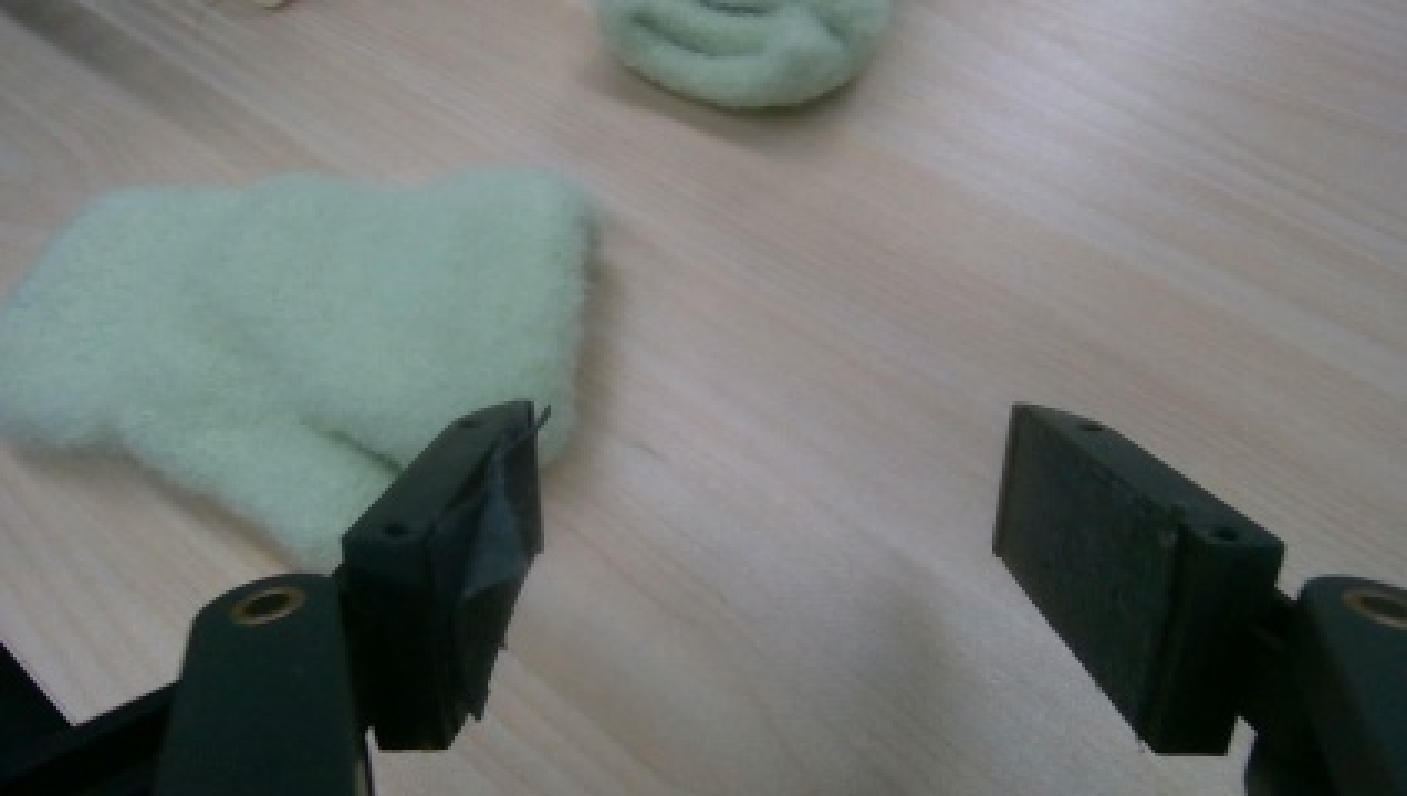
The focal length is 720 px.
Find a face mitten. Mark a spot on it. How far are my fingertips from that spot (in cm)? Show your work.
Where the fingertips would meet: pixel (758, 439), depth ≈ 11.2 cm
Face mitten: pixel (744, 54), depth ≈ 16.8 cm
Forward = object depth - fingertip depth = 16.8 - 11.2 = 5.6 cm
Right of the fingertips ≈ 0.1 cm
Down from the fingertips ≈ -8.7 cm
Straight-line distance = √(forward² + right² + down²) = √(5.6² + 0.1² + (-8.7)²) = 10.3 cm
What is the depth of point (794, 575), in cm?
12.6
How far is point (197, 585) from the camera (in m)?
0.128
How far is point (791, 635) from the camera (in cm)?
12.1
